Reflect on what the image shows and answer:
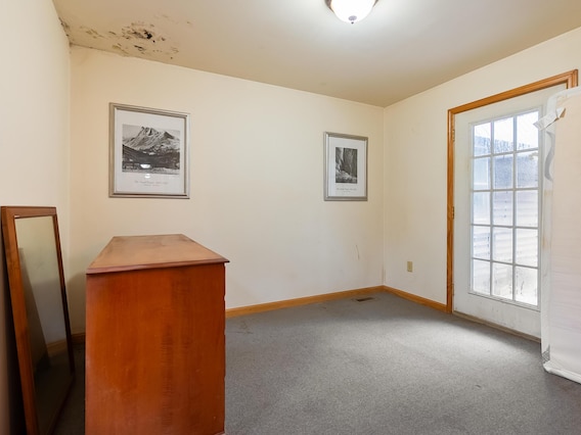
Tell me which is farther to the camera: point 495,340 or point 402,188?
point 402,188

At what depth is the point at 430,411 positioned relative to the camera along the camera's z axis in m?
1.52

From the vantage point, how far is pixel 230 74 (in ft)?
9.18

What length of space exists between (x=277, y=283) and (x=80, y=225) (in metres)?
1.79

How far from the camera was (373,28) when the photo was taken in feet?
6.76

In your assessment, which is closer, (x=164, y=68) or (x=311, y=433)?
(x=311, y=433)

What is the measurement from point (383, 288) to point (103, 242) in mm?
3031

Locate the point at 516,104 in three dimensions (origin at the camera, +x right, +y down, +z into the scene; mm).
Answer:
(1841, -922, 2422)

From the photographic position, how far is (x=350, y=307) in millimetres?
3107

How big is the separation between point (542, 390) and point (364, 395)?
3.31 ft

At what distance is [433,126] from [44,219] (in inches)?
131

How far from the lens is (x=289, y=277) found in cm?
315

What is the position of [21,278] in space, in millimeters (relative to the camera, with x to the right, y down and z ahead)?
(-1155, 262, 1300)

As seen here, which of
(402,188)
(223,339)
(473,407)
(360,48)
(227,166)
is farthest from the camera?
(402,188)

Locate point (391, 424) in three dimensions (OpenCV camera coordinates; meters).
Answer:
(0.48, 0.99, 1.43)

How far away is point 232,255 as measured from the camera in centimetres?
287

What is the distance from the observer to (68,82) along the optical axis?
2.28 metres

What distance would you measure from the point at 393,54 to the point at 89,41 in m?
2.35

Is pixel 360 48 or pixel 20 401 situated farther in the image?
pixel 360 48

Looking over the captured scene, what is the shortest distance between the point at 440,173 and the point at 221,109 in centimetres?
226

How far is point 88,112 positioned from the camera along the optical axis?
7.76 feet

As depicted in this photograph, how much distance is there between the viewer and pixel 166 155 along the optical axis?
259cm

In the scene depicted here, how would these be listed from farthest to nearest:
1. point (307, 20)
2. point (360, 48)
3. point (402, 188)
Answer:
point (402, 188), point (360, 48), point (307, 20)
